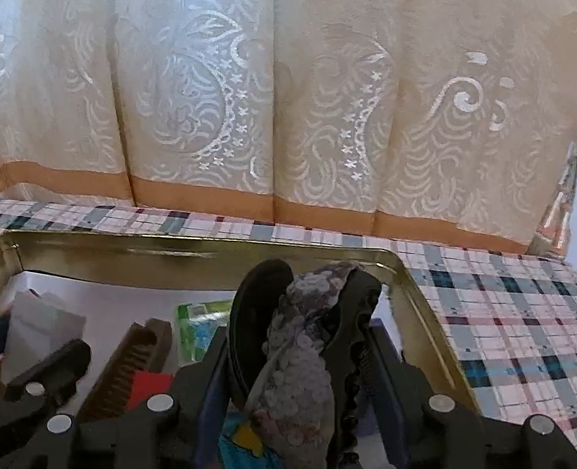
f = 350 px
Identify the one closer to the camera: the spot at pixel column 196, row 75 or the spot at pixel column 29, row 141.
The spot at pixel column 196, row 75 is in front.

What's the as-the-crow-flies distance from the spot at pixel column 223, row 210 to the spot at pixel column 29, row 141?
That's roughly 252 mm.

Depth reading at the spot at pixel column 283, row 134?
I'd estimate 300 mm.

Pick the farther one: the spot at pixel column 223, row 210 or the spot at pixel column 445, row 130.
That would be the spot at pixel column 223, row 210.

